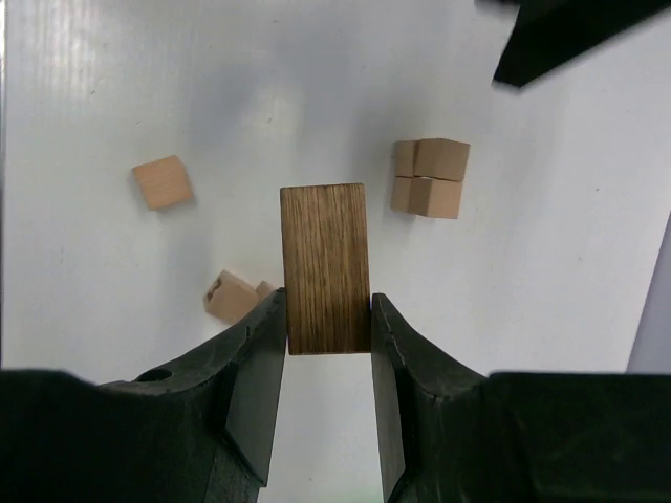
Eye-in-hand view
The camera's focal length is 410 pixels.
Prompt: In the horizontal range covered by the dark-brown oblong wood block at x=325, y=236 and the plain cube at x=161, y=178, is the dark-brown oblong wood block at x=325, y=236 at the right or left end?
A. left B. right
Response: B. right

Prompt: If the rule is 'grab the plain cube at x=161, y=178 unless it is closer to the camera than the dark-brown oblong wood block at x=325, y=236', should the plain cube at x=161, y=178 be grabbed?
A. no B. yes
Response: B. yes

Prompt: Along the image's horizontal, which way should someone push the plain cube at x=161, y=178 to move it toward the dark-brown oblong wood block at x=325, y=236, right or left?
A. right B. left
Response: A. right

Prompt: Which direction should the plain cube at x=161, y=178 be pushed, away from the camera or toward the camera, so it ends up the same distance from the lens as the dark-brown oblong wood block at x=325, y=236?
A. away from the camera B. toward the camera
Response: B. toward the camera

